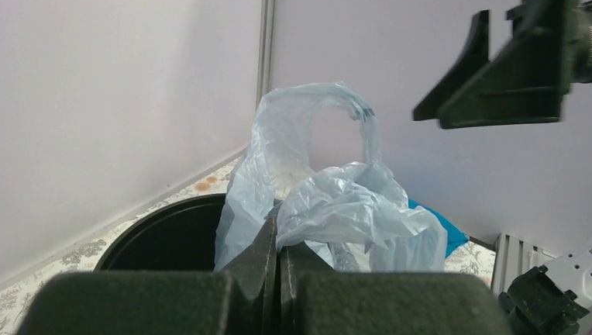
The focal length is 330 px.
The distance from the camera to the spot at pixel (x=142, y=77) is 26.0 inches.
The distance from the camera to the spot at pixel (x=581, y=310) is 18.5 inches.
The distance from the camera to the spot at pixel (x=66, y=33) is 20.3 inches.
The distance from the camera to the spot at pixel (x=165, y=29) is 26.2 inches.
The distance from the camera to the spot at pixel (x=227, y=98) is 35.7 inches.
The distance from the camera to the spot at pixel (x=459, y=164) is 32.2 inches.
The spot at pixel (x=53, y=41) appears at a camera distance of 19.7 inches.
Measured point to point, the spot at pixel (x=165, y=29) and the spot at pixel (x=66, y=33) are 7.6 inches apart.
